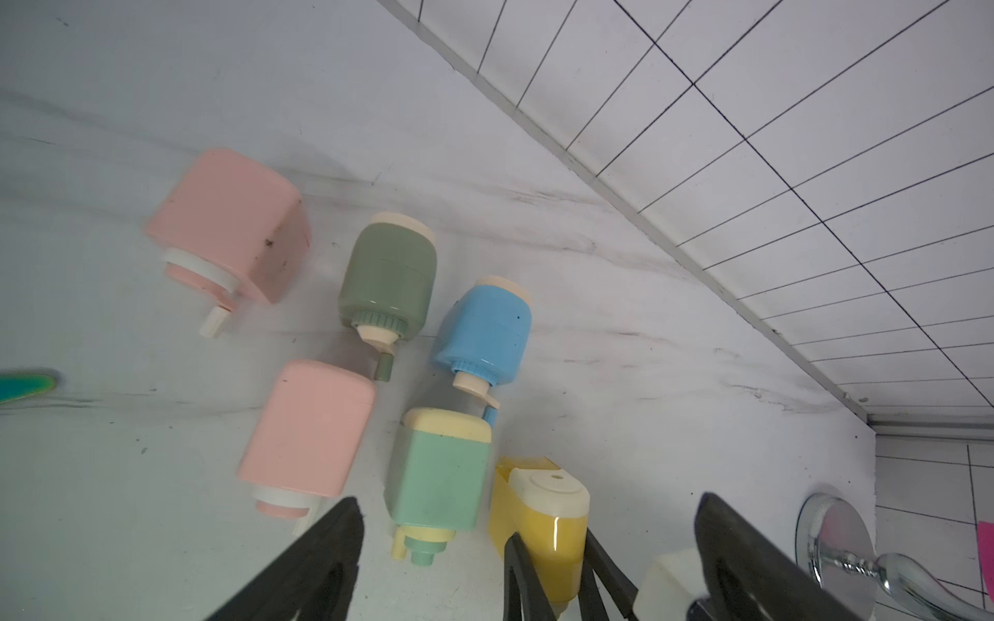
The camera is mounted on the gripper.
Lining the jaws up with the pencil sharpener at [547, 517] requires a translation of 20 mm to the right and 116 mm down.
